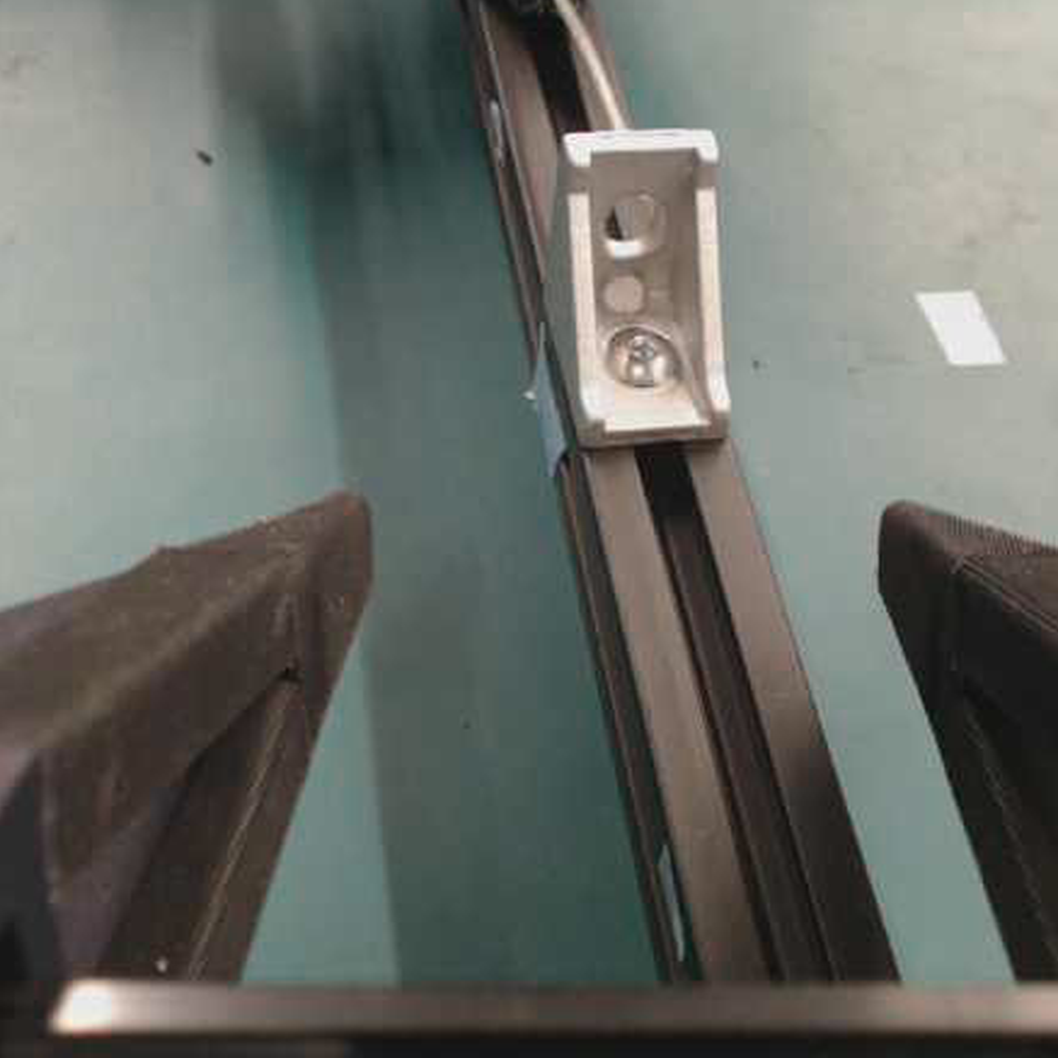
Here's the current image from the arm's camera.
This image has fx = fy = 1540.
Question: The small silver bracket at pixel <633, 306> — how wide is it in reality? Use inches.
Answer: 0.9 in

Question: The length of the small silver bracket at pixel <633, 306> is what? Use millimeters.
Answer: 37 mm

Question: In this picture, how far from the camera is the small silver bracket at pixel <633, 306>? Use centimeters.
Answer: 20.0 cm

